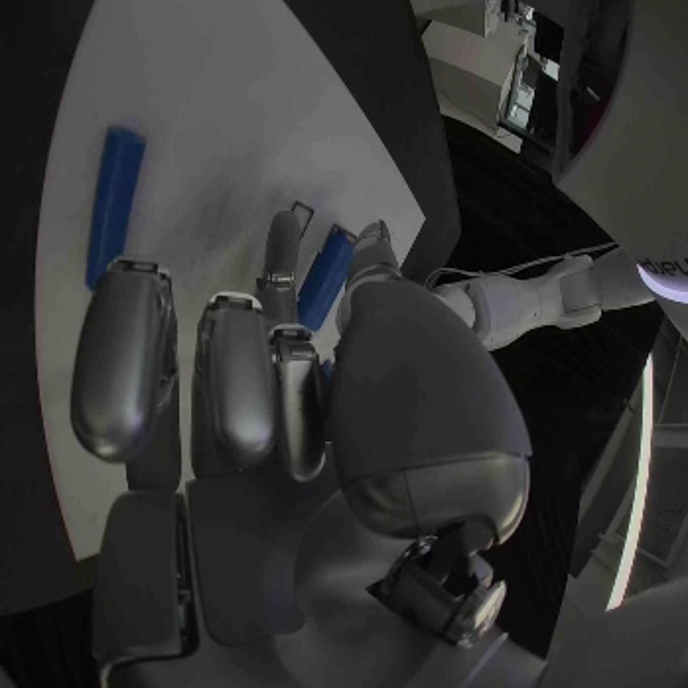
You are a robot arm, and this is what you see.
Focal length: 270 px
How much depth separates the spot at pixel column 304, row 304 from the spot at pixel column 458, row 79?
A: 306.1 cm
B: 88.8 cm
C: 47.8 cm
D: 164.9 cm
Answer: B
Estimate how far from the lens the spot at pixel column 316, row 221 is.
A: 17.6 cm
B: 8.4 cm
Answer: A
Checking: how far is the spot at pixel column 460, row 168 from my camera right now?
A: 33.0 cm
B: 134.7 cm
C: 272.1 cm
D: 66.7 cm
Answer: B
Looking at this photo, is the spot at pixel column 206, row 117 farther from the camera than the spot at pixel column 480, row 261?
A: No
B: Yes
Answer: A
